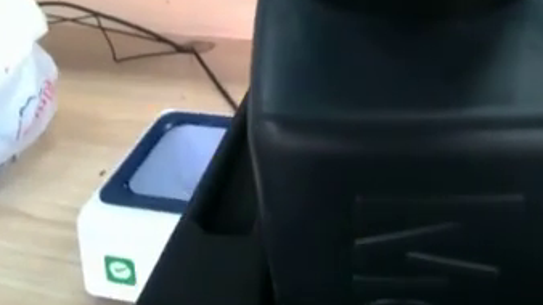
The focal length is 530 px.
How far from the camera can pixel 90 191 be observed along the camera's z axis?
1.353 feet

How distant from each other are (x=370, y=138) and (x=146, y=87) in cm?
53.2

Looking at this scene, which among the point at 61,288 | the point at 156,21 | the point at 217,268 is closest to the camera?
the point at 217,268

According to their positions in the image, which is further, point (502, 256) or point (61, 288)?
point (61, 288)

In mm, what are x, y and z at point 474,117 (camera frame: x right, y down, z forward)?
(20, -3, 51)

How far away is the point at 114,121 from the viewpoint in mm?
504

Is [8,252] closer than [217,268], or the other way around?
[217,268]

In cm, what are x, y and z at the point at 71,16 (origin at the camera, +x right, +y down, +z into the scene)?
(-26.4, -18.3, 72.6)

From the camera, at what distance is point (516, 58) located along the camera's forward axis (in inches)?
2.15

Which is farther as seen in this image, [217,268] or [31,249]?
[31,249]

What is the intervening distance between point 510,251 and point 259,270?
0.113ft

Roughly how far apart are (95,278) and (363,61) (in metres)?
0.279

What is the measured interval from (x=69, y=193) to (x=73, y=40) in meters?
0.335

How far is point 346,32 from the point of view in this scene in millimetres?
59

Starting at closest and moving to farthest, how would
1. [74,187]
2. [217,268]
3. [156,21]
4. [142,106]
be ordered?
[217,268], [74,187], [142,106], [156,21]

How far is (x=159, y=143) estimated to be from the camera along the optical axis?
0.335m

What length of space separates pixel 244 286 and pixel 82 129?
0.452m

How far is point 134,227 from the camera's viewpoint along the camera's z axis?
0.932 ft

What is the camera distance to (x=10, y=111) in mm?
411

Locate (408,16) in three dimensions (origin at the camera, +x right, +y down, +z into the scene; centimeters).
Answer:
(1.6, -1.6, 5.9)

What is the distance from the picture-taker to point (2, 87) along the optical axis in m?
0.410

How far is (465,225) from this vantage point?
0.191 feet
